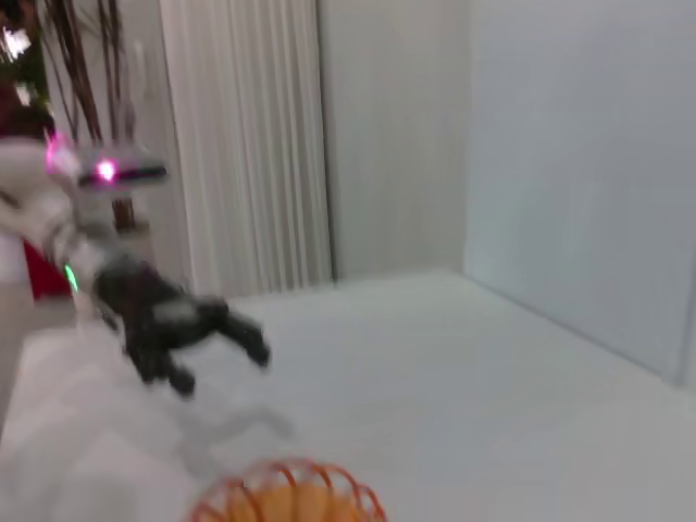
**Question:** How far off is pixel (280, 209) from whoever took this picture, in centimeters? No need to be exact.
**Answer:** 186 cm

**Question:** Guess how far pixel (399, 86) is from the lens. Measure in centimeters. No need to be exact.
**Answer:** 127 cm

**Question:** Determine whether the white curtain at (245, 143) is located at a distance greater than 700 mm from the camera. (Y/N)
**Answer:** Y

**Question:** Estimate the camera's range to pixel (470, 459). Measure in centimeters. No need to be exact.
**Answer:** 52 cm

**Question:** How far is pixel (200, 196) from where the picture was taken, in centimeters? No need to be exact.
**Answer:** 184 cm

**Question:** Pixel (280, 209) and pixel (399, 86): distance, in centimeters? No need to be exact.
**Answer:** 69 cm

